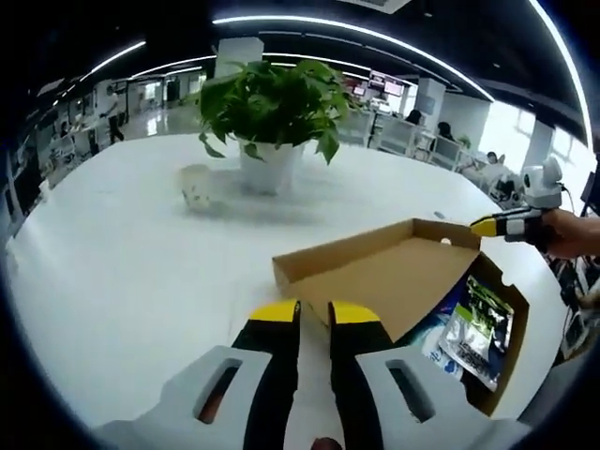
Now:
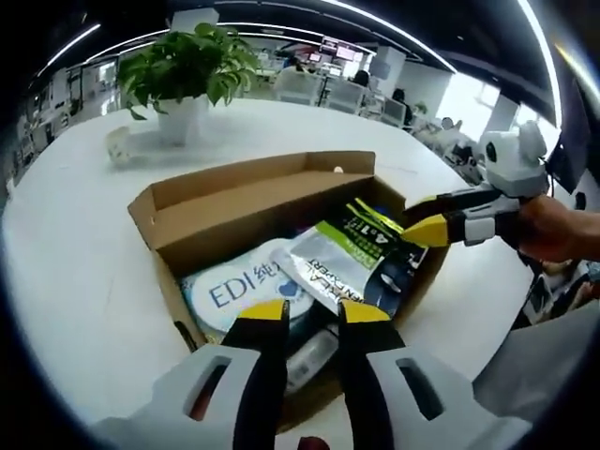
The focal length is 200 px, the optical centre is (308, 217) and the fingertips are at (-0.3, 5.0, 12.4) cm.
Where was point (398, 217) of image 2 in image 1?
[499, 290]
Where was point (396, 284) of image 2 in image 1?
[502, 347]
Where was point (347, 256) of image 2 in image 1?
[473, 329]
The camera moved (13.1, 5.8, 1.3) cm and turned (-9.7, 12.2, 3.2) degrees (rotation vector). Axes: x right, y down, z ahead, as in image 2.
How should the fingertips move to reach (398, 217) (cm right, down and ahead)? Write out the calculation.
Match in image 1: (499, 290)
Lens distortion: too large to triangulate
Depth by eye ≈ 26.4 cm
Right of the camera ≈ 12.9 cm
Down from the camera ≈ 0.0 cm
From the fingertips = (right, down, depth) - fingertips = (12.9, 0.0, 26.4) - (-0.3, 5.0, 12.4) = (13.2, -5.0, 14.0) cm
Is that point where the fingertips would close? no
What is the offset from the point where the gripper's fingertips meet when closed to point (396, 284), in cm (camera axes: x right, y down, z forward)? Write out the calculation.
Match in image 1: (502, 347)
Lens distortion: too large to triangulate
Depth by eye ≈ 16.6 cm
Right of the camera ≈ 8.2 cm
Down from the camera ≈ 6.2 cm
From the fingertips = (right, down, depth) - fingertips = (8.2, 6.2, 16.6) - (-0.3, 5.0, 12.4) = (8.5, 1.2, 4.2) cm
Is that point where the fingertips would close? no
